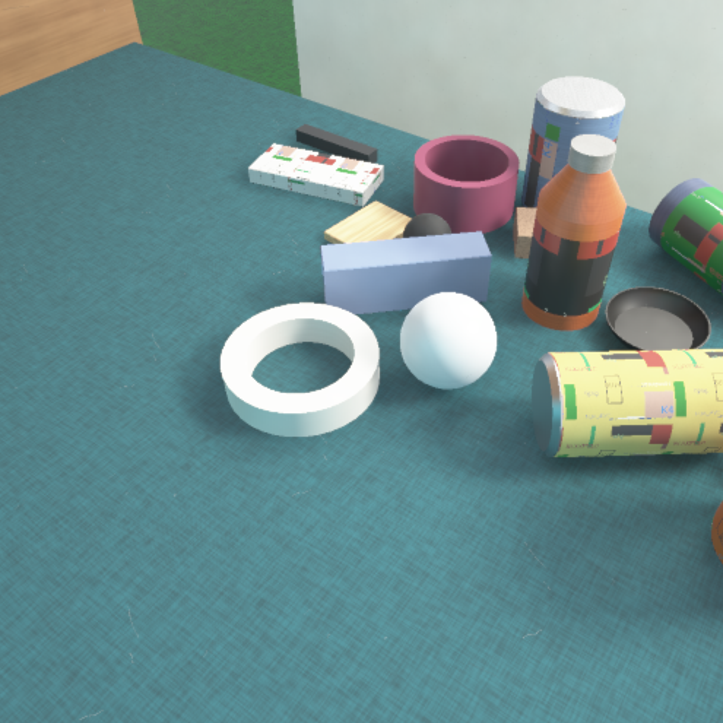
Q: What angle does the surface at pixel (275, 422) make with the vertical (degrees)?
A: 0
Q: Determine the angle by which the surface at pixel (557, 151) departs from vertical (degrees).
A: 0
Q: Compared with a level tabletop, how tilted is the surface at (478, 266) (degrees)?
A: 90
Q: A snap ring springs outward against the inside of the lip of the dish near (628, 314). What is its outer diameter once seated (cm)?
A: 7.5
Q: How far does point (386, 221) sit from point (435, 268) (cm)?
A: 11.9
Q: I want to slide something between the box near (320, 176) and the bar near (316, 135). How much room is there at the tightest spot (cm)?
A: 1.7
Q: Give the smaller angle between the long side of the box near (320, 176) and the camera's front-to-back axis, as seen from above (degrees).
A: 65
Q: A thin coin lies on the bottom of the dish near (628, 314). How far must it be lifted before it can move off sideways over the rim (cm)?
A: 1.3
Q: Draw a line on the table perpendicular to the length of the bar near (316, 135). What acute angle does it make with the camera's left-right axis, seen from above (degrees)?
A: 52
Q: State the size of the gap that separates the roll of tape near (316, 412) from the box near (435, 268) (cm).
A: 1.2
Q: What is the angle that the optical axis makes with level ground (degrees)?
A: 45
